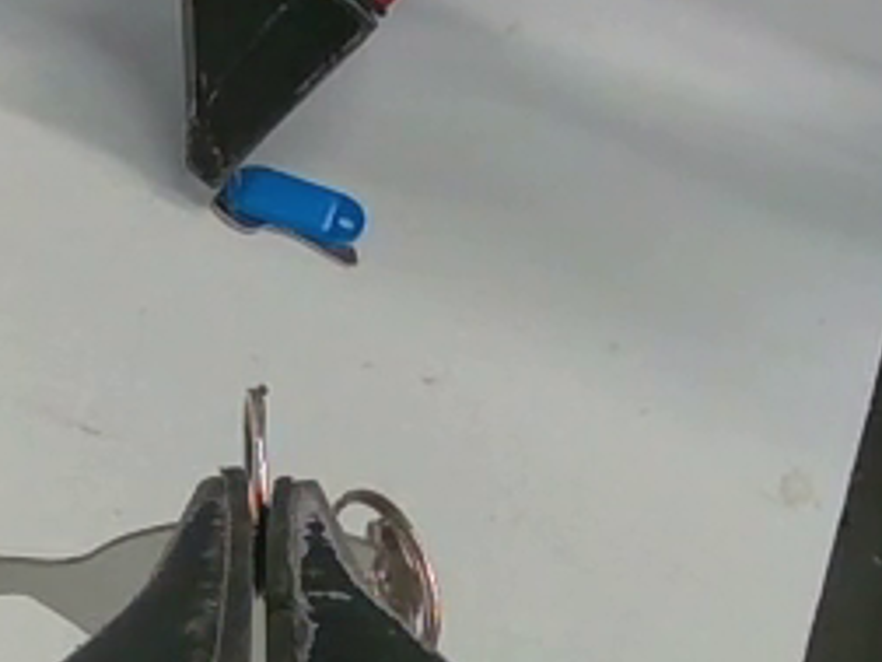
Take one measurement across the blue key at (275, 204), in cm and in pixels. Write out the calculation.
Physical span ≈ 5.0 cm
Endpoints: (222, 187), (361, 233)
Apparent span = √((361 − 222)² + (233 − 187)²) = 146 px
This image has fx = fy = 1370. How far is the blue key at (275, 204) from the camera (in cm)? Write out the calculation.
Distance from the camera = focal length × physical span / apparent span = 1370 × 5.0 / 146 = 46.9 cm
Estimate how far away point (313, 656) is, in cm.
9.5
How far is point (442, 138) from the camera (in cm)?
49.5
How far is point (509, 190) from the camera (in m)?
0.49
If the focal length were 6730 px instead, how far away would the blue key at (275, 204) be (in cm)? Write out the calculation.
Distance from the camera = focal length × physical span / apparent span = 6730 × 5.0 / 146 = 230.5 cm
